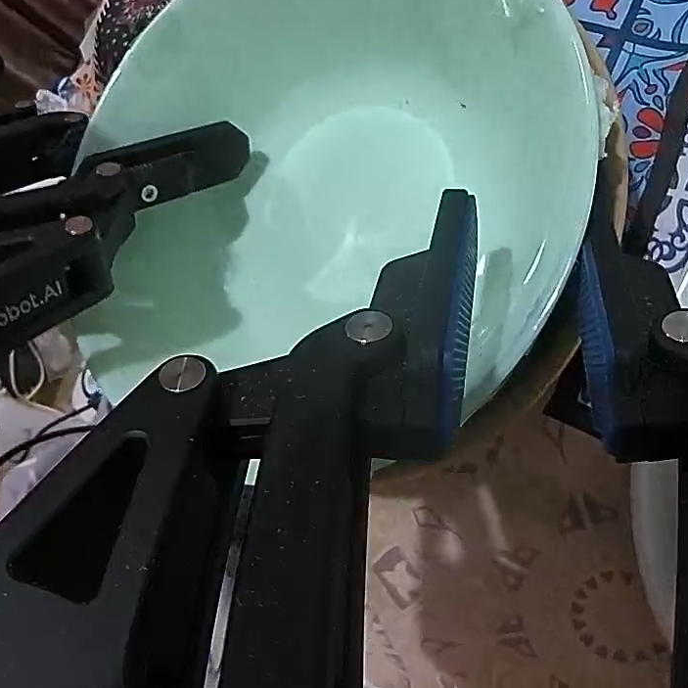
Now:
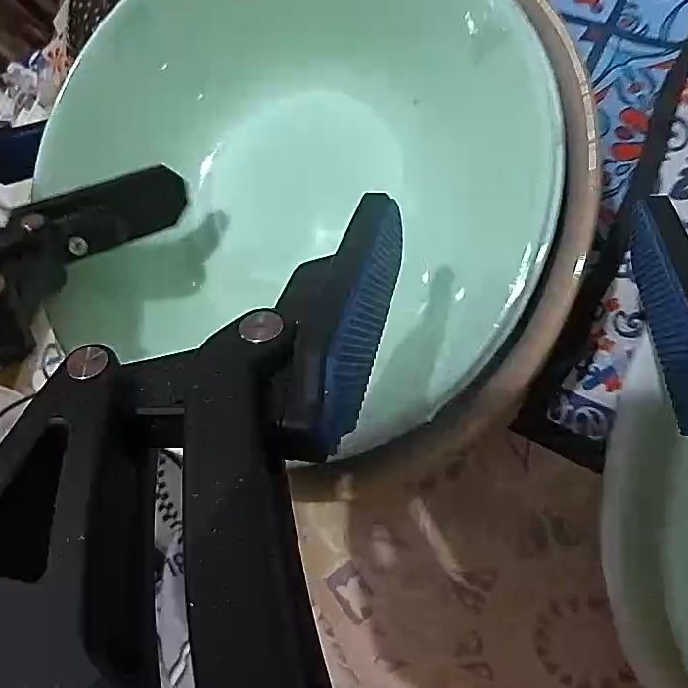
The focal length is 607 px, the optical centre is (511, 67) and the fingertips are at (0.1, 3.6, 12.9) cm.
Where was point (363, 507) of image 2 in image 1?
[409, 494]
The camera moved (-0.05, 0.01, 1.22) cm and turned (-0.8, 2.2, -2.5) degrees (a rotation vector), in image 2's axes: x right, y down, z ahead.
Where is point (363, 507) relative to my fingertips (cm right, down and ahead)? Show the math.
Same point in image 1: (409, 494)
Lens distortion: too large to triangulate
Depth ≈ 12.7 cm
Right of the camera ≈ -4.0 cm
Down from the camera ≈ 11.8 cm
From the fingertips = (right, down, depth) - fingertips = (-4.0, 11.8, 12.7) - (0.1, 3.6, 12.9) = (-4.1, 8.2, -0.2) cm
Between the fingers? no
